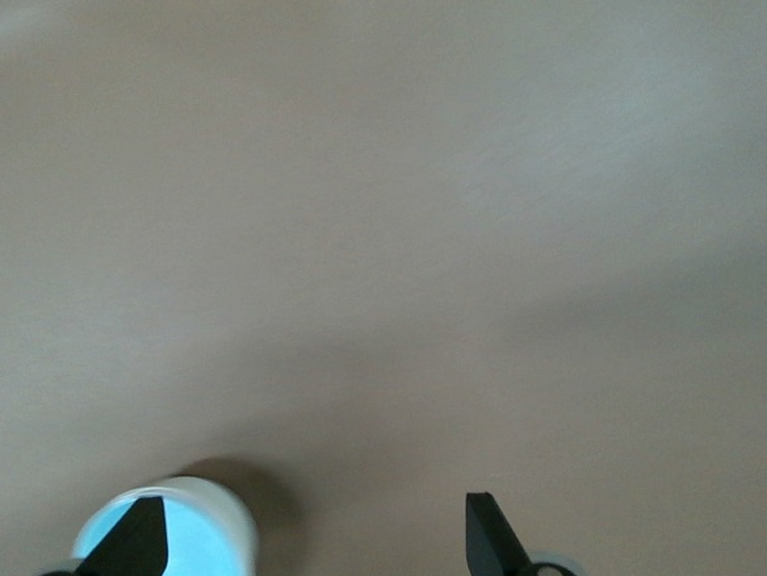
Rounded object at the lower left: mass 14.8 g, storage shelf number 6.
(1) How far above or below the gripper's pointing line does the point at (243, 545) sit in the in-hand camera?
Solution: down 108 mm
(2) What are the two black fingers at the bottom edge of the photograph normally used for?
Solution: Gripping and holding objects
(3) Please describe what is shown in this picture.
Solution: The picture shows a plain greyish-beige surface with a rounded white and light blue object at the lower left and two black gripper fingers at the bottom edge.
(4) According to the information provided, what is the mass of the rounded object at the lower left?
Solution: 14.8 g
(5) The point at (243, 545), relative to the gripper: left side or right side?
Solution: left
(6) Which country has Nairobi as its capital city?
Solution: Kenya
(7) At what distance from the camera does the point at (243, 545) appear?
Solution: approximately 331 mm
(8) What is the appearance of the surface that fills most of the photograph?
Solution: It is a plain, greyish-beige surface with soft patches of light and shadow.
